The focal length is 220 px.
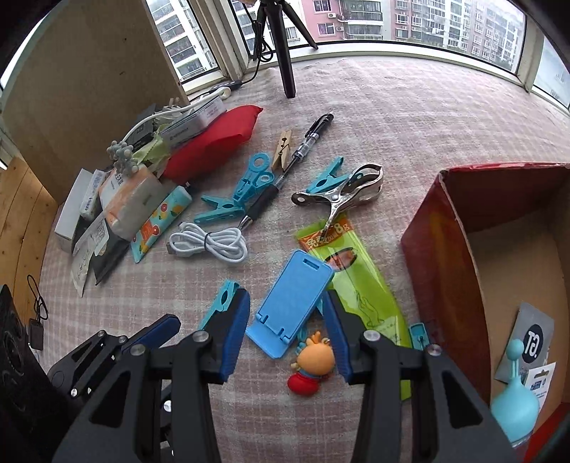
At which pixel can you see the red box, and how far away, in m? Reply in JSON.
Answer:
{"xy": [445, 249], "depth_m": 0.088}

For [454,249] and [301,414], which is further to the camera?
[301,414]

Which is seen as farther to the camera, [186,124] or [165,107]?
[165,107]

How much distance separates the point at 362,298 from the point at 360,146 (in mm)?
157

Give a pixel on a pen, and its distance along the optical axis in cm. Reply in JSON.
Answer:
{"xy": [295, 156], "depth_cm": 21.1}

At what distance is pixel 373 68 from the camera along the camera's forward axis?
0.930 feet

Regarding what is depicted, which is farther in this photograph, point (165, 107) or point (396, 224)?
point (165, 107)

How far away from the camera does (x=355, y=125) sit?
0.740ft

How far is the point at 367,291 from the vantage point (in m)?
0.145

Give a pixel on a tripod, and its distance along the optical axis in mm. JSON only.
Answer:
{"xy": [285, 71], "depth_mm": 246}

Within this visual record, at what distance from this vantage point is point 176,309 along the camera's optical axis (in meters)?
0.180

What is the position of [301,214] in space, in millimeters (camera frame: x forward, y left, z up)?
(192, -14, 20)

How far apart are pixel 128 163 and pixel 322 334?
0.263 metres

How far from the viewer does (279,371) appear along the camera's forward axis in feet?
0.470

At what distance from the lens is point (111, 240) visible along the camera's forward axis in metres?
0.226

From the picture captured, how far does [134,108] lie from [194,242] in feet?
0.950

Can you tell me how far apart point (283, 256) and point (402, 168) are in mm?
146

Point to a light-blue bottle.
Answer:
(517, 402)

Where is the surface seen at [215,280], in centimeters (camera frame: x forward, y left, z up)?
(18.4, 6.2, -3.8)

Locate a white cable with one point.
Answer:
[210, 244]

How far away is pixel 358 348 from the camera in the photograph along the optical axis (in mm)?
70

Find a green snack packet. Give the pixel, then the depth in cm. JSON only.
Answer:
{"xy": [356, 277], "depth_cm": 15.2}

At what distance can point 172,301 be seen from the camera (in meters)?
0.184
